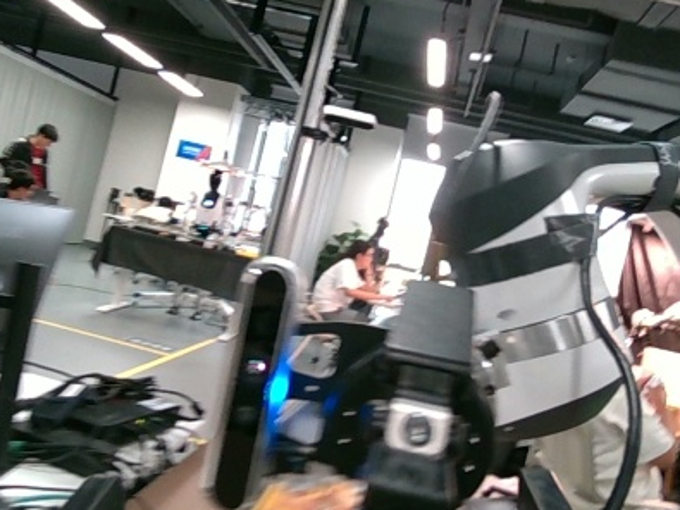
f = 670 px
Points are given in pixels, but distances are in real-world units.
**Question:** How far does pixel x=59, y=490 sit from pixel x=508, y=438? Roughly is fine. Tell me briefly.
**Answer:** 88 centimetres or so.

**Question:** How far does pixel x=152, y=469 lie from the point of view of this shot? Roughly is fine. Tell me briefly.
**Answer:** Maybe 121 centimetres.

**Question:** Camera distance of pixel x=178, y=452? Roughly is fine. Tell me briefly.
**Answer:** 133 centimetres or so.

**Question:** Report the depth value at pixel x=508, y=438. Roughly is fine. Tell me briefly.
**Answer:** Depth: 35 centimetres.

